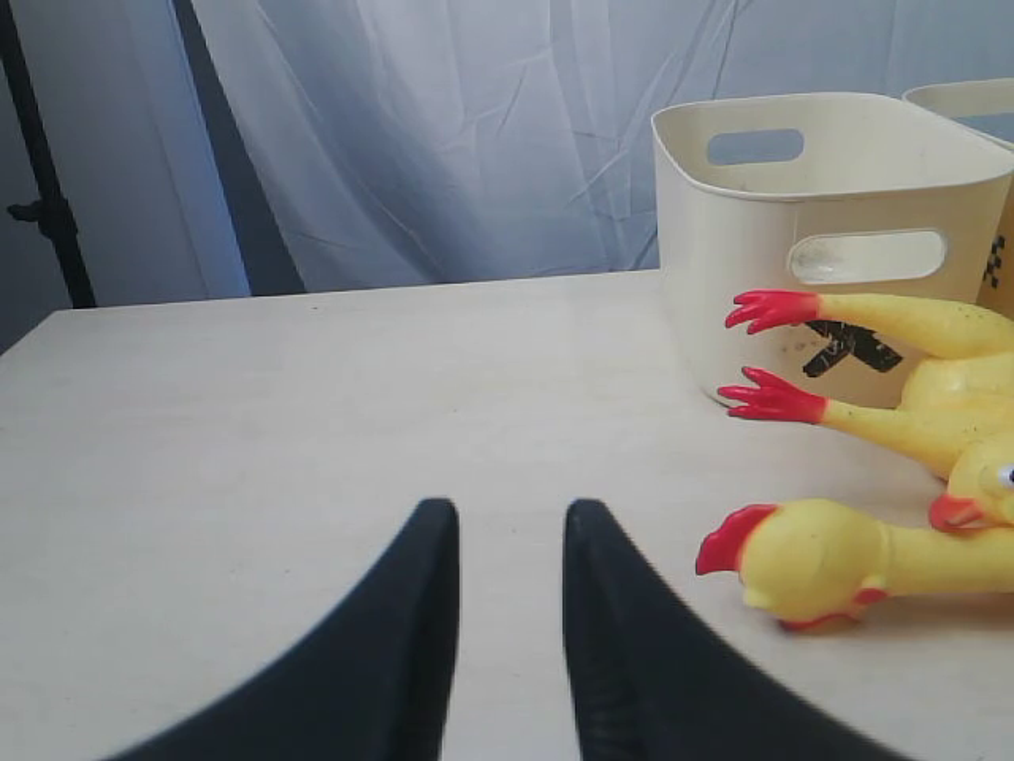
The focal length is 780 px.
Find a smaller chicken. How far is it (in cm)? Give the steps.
Location: (815, 562)
Edge pixels: (854, 511), (854, 619)
Size in pixels = 619 - 511 = 108 px
Real size ≈ 4.6 cm
Depth = focal length · real size / size in pixels = 780 · 4.6 / 108 = 33.2 cm
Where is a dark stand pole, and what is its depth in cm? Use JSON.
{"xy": [51, 213], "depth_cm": 76.9}
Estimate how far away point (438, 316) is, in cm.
64.9
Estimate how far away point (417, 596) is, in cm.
8.6
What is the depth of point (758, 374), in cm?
36.8
